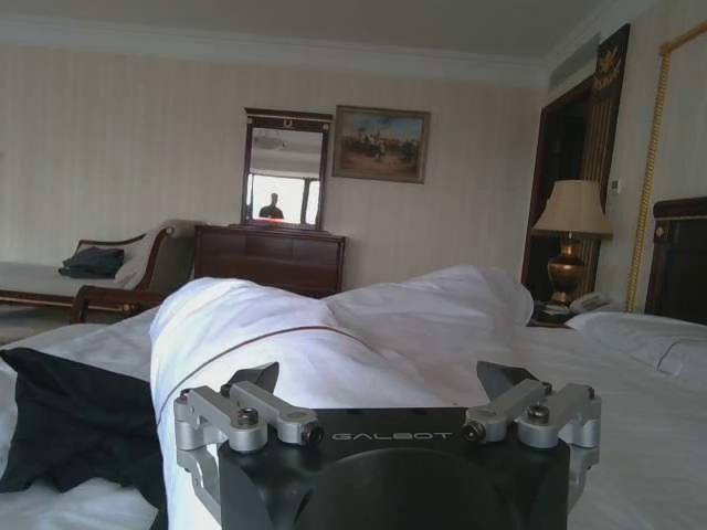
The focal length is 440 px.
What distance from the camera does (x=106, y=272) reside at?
329.6cm

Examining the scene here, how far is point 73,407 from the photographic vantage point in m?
0.55

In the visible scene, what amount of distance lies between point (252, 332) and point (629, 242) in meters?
2.45

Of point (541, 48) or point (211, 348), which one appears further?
point (541, 48)

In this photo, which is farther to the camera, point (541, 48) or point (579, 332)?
point (541, 48)

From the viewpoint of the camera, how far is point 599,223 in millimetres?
2355

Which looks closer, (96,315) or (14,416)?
(14,416)

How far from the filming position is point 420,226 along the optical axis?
3.77 metres

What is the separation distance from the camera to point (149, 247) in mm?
3091

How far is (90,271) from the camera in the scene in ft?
10.67

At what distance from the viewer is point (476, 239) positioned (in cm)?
377.3

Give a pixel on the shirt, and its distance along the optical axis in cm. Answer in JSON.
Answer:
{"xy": [72, 424], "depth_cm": 53.3}

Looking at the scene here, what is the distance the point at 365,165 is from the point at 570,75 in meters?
1.69

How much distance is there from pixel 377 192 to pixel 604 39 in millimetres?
1898

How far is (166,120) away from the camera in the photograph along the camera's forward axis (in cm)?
371.3

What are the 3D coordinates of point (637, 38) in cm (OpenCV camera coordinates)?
(156.3, -128.9, 238.5)

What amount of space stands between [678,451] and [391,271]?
9.961ft

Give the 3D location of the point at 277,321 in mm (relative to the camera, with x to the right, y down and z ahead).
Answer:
(-77, 51, 436)
